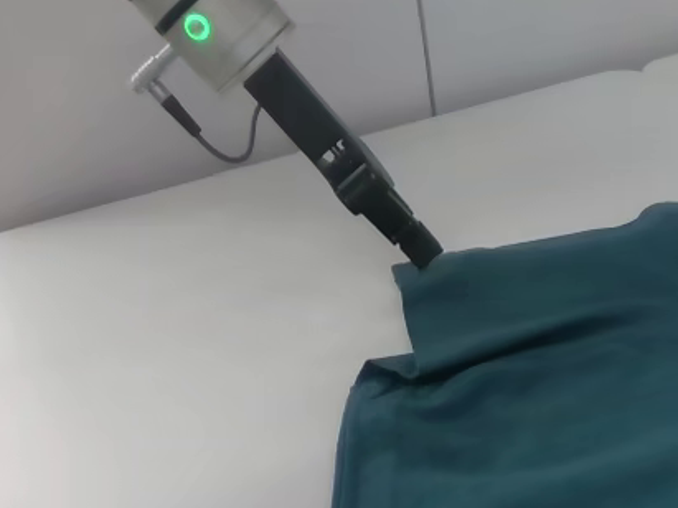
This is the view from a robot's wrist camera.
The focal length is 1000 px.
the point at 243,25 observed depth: 18.5 inches.
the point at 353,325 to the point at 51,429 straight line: 7.0 inches.
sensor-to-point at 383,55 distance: 33.0 inches.
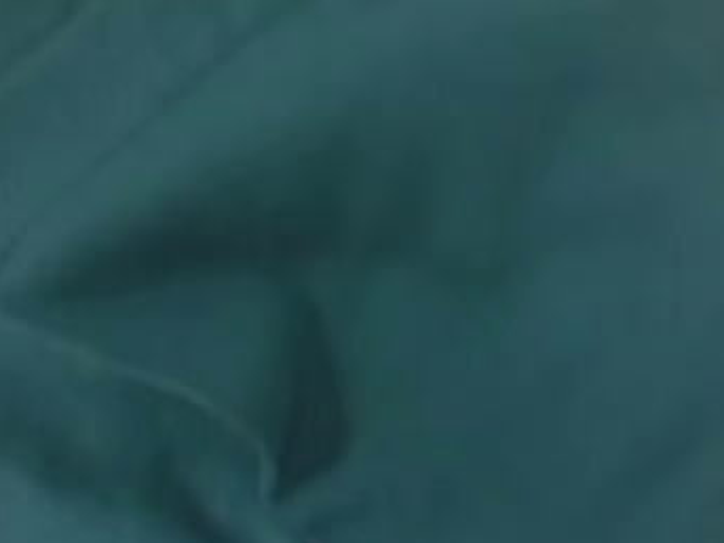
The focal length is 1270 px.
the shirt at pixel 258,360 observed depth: 8.1 inches.
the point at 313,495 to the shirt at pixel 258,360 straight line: 0.9 inches.
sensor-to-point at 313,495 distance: 8.0 inches.
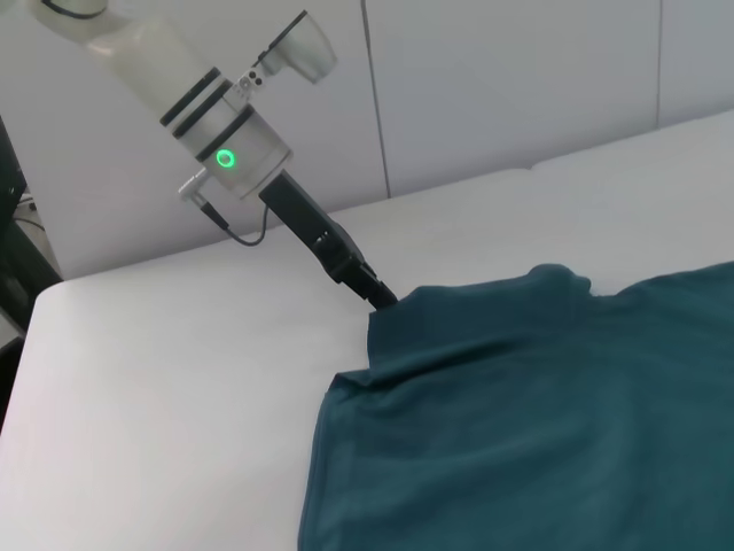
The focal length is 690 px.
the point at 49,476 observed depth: 18.9 inches.
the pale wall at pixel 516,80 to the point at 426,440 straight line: 21.6 inches.
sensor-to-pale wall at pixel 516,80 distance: 33.4 inches.
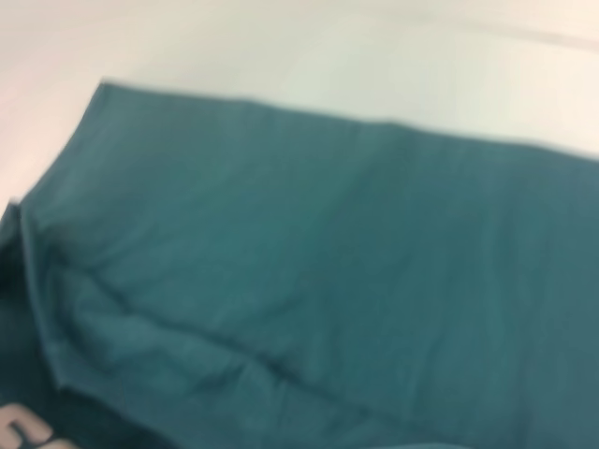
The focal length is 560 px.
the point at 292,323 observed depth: 15.1 inches.
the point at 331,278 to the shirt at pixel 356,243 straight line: 1.2 inches.
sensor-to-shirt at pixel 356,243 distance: 15.7 inches.
